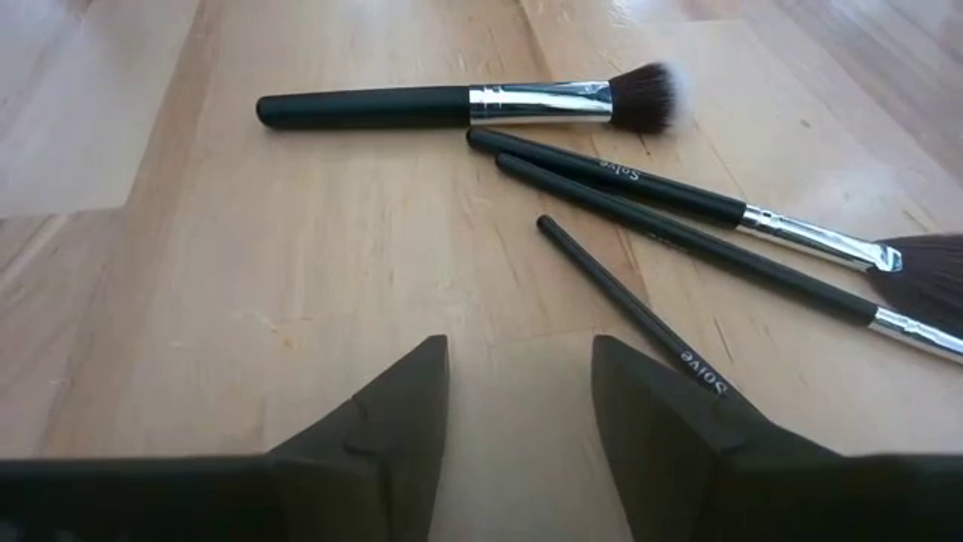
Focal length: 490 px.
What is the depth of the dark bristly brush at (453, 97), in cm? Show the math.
Real size ≈ 13.1 cm
Endpoints: (264, 97), (679, 97)
Size in pixels = 679 - 264 = 415 px
Distance from the camera = focal length × real size / size in pixels = 490 × 13.1 / 415 = 15.5 cm
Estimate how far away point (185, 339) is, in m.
0.114
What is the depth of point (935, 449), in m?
0.101
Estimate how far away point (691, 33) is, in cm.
19.9
